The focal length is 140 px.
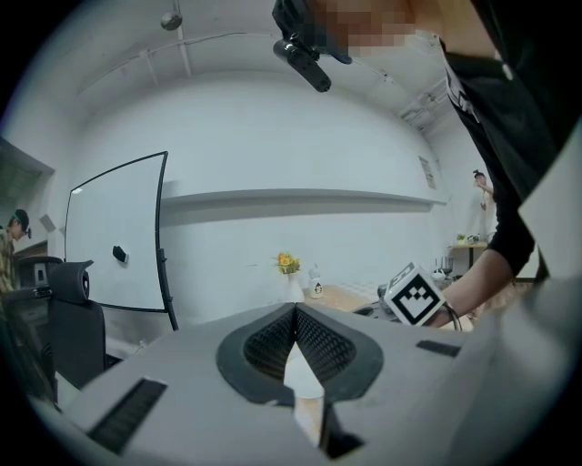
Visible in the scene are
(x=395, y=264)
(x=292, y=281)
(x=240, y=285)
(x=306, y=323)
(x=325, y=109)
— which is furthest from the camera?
(x=395, y=264)

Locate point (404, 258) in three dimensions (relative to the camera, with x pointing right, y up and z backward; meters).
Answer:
(1.307, -0.278, -1.322)

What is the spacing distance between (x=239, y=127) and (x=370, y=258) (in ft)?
5.172

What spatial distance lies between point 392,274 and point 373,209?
73.1 cm

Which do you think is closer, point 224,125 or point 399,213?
point 224,125

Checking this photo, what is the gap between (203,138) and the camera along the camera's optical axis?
776mm

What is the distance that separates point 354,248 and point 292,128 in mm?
1149

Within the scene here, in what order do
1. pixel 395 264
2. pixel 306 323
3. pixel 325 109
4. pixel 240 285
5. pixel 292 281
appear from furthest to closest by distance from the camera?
1. pixel 395 264
2. pixel 325 109
3. pixel 240 285
4. pixel 292 281
5. pixel 306 323

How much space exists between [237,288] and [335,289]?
2.233 feet

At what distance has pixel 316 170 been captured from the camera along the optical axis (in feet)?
3.201

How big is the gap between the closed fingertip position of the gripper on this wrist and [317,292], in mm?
784

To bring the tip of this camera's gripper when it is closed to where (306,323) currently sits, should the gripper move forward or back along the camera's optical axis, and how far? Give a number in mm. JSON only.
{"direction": "back", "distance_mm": 21}

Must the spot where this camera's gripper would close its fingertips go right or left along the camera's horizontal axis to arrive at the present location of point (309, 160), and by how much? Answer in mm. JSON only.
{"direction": "right", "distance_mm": 128}

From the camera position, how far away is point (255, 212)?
96.5 cm

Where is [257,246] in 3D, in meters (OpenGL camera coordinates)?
(-0.240, -0.085, -0.949)

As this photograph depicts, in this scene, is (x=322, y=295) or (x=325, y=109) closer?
(x=322, y=295)

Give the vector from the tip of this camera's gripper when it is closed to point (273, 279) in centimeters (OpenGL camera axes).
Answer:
(-14.2, -27.7, -84.6)

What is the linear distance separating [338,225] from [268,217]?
22.95 inches

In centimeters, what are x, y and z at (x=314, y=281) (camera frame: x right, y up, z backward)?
(13.8, -29.5, -81.6)

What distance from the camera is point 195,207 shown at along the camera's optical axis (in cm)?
85.8

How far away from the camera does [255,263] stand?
0.937 meters

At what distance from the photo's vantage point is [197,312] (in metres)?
0.800

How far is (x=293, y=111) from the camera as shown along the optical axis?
3.229 feet

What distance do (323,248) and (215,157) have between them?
1.035 m

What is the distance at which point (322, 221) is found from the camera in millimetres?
1086

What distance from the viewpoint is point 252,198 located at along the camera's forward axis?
3.170 ft

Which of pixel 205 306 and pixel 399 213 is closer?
pixel 205 306
